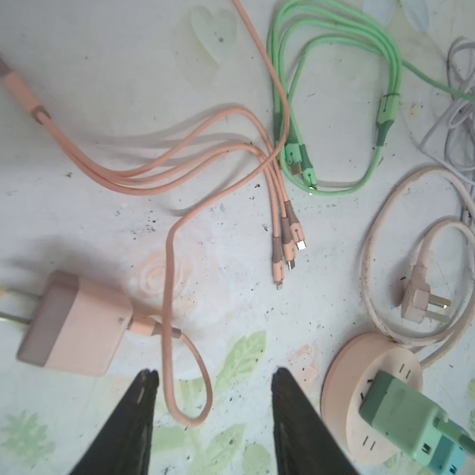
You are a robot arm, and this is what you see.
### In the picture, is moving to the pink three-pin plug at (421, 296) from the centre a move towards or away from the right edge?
towards

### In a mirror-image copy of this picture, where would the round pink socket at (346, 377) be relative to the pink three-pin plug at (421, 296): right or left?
right

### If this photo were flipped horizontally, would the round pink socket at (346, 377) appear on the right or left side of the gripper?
left

